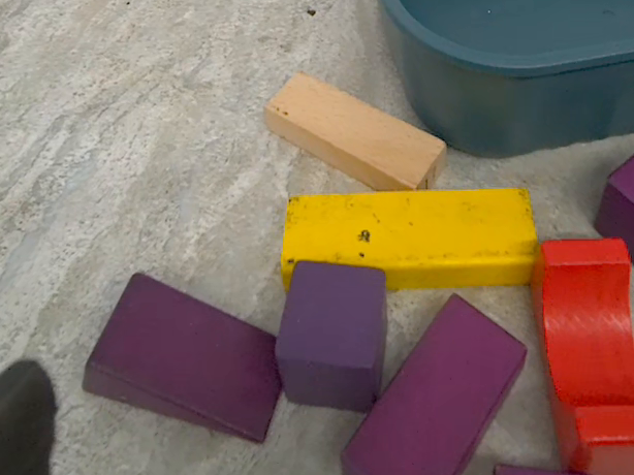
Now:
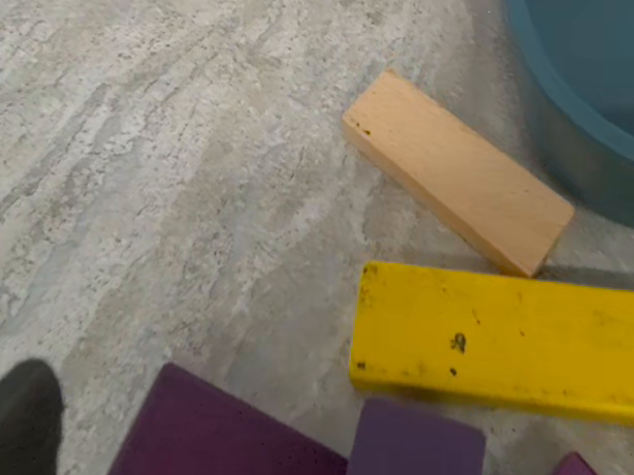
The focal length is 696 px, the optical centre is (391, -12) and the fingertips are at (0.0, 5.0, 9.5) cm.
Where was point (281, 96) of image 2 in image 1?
[214, 107]
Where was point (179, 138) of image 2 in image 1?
[129, 146]
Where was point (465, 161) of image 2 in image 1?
[361, 122]
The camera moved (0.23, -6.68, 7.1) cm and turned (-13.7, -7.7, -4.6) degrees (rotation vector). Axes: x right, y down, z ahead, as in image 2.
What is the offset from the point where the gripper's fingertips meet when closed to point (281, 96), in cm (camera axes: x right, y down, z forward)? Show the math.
In image 1: (214, 107)
Lens distortion: small
Without the rotation = (214, 107) rotated by (13.7, 7.7, 4.6) degrees = (310, -72)
Disparity in y = -72 - 96 = -168 px
Pixels from centre = -72 - (-12) = -60 px
Depth = (focal length × move down - pixels from centre × move ahead) / disparity = (696 × (-6.68) - (-60) × 7.1) / (-168) = (-4649.28 - (-426)) / (-168) = -4223.28 / (-168) = 25.1 cm
Right of the camera ≈ -4.0 cm
Down from the camera ≈ 3.6 cm
Offset = (right, down, depth) - fingertips = (-4.0, 3.6, 25.1) - (0.0, 5.0, 9.5) = (-4.0, -1.4, 15.6) cm
Is that point where the fingertips would close? no
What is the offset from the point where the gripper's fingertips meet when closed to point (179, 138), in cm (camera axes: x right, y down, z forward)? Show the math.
In image 1: (129, 146)
Lens distortion: small
Without the rotation = (129, 146) rotated by (13.7, 7.7, 4.6) degrees = (231, -42)
Disparity in y = -42 - 138 = -180 px
Pixels from centre = -42 - (-12) = -30 px
Depth = (focal length × move down - pixels from centre × move ahead) / disparity = (696 × (-6.68) - (-30) × 7.1) / (-180) = (-4649.28 - (-213)) / (-180) = -4436.28 / (-180) = 24.6 cm
Right of the camera ≈ -7.5 cm
Down from the camera ≈ 5.0 cm
Offset = (right, down, depth) - fingertips = (-7.5, 5.0, 24.6) - (0.0, 5.0, 9.5) = (-7.5, 0.0, 15.1) cm
Is that point where the fingertips would close? no
